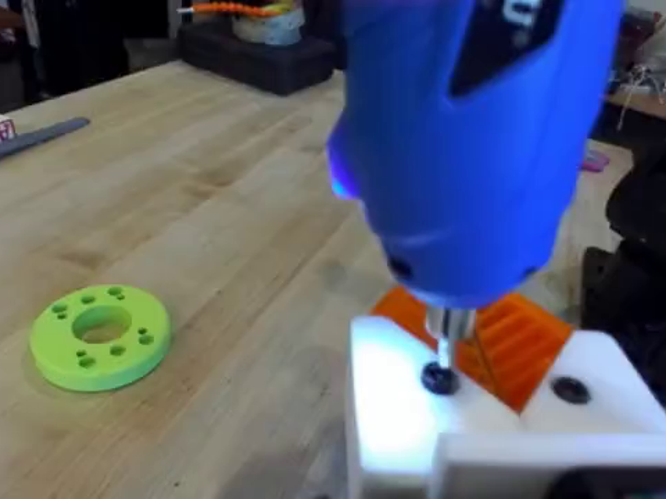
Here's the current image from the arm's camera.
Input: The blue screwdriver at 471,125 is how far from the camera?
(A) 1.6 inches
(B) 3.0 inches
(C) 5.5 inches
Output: B
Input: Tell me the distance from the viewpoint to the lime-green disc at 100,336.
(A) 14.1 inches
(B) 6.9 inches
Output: A
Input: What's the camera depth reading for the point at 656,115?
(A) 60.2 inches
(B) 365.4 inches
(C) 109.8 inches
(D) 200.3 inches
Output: A
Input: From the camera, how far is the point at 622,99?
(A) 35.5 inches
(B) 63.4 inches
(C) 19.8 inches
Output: B
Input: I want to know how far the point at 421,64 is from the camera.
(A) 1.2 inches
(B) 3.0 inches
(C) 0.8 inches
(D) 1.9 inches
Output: B
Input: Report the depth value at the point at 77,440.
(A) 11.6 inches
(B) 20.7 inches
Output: A
